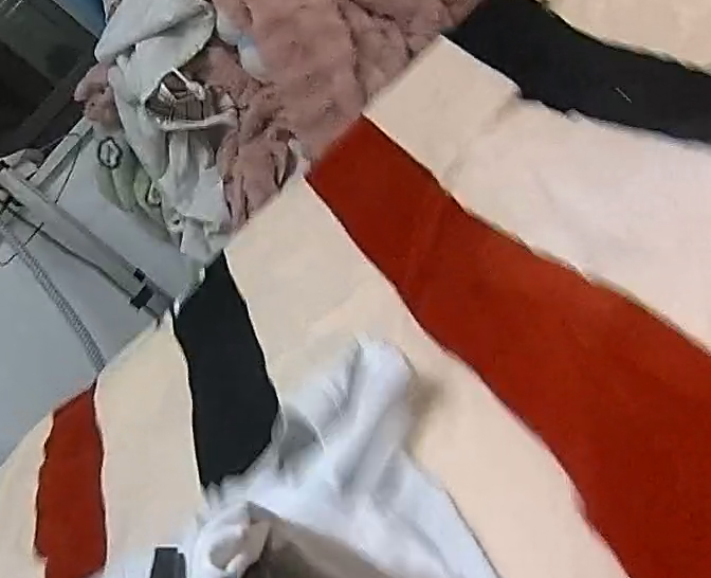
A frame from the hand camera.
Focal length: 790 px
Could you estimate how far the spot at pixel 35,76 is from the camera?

Seen from the camera, the spot at pixel 35,76 lies at a depth of 1.91 m.

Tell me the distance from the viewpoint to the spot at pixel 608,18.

Looking through the camera, the spot at pixel 608,18 is about 0.63 m away.

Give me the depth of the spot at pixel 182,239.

In camera coordinates, the spot at pixel 182,239 has a depth of 1.57 m.

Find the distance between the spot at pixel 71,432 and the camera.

Relative to the camera, the spot at pixel 71,432 sits at a depth of 0.79 m.

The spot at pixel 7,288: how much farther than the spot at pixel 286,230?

Along the depth axis, the spot at pixel 7,288 lies beyond the spot at pixel 286,230 by 1.11 m.

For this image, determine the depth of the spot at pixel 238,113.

The spot at pixel 238,113 is at a depth of 1.40 m.

